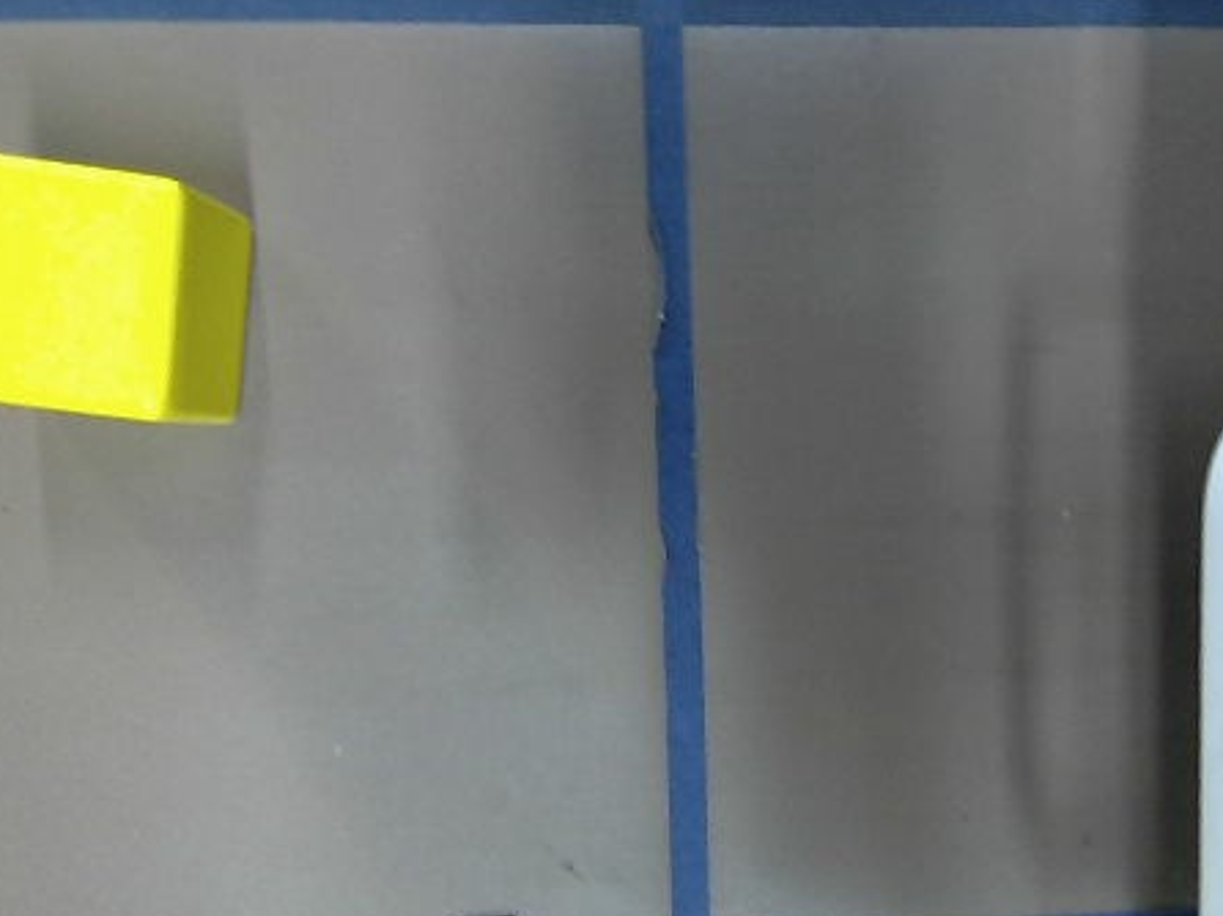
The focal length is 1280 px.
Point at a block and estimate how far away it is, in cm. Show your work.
Pixel: (86, 292)
Edges: (72, 411), (102, 169)
Size in pixels = √((102 - 72)² + (411 - 169)²) = 244 px
Actual size ≈ 5.0 cm
Depth = focal length · actual size / size in pixels = 1280 · 5.0 / 244 = 26.2 cm
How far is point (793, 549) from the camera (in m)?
0.336
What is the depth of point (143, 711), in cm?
32.7
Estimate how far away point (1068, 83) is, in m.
0.329
